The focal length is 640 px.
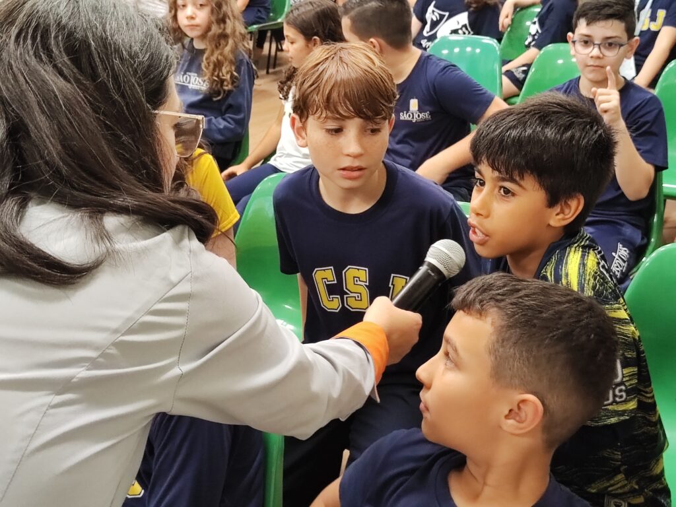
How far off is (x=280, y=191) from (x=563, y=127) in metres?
0.60

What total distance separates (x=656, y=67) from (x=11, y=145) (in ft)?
9.89

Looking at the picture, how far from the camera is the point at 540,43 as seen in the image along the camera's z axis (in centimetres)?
343

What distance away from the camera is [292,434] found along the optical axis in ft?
2.86

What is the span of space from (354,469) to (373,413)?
35 centimetres

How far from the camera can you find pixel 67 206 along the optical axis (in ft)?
2.34

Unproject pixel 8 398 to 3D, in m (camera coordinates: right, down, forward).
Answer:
(-0.33, 0.15, 0.65)

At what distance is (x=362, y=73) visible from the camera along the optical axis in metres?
1.28

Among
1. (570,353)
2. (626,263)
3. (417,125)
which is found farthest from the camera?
(417,125)

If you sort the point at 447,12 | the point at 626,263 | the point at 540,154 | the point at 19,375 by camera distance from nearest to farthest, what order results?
the point at 19,375 → the point at 540,154 → the point at 626,263 → the point at 447,12

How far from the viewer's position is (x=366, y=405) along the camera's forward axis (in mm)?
1355

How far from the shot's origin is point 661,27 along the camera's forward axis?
122 inches

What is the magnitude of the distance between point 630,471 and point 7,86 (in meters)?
1.03

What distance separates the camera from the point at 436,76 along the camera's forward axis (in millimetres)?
2199

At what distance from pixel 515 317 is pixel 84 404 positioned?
553mm

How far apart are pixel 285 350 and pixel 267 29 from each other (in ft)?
14.6

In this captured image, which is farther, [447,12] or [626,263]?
[447,12]

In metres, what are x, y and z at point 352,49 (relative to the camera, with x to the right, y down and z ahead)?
(0.03, -0.43, 1.34)

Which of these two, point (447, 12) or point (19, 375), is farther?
point (447, 12)

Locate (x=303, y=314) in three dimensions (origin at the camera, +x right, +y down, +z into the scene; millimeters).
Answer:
(-84, 147, 1554)

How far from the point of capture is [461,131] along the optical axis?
7.56 feet

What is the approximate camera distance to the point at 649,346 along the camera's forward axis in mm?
1353

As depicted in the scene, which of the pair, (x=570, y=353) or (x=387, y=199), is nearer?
(x=570, y=353)
